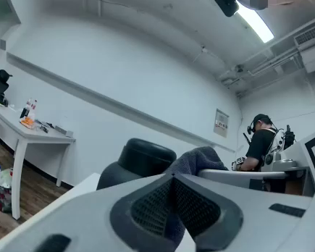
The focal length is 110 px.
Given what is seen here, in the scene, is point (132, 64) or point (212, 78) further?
point (212, 78)

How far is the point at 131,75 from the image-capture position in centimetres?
172.9

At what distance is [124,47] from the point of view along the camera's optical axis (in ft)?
5.696

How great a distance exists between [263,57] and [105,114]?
10.711ft

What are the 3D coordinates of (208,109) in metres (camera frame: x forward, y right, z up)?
(2.164, 1.079, 0.348)

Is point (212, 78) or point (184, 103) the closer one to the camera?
point (184, 103)

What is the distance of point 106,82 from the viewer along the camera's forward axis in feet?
5.246

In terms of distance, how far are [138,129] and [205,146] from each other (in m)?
1.387

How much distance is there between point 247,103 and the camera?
236.9cm

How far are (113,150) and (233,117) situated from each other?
2816mm

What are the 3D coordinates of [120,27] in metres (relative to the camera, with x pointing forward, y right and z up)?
(1.754, -0.823, 1.991)

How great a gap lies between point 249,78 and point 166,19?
239.8 cm

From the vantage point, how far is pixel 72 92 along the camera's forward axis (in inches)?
58.41

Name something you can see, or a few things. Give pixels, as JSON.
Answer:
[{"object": "kettle", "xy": [137, 161]}, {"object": "cloth", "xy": [196, 157]}]

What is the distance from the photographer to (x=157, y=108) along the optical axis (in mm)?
1815

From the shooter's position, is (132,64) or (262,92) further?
(262,92)

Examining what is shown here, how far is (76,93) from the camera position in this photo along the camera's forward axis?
1.505 meters

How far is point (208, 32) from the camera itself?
154.2cm
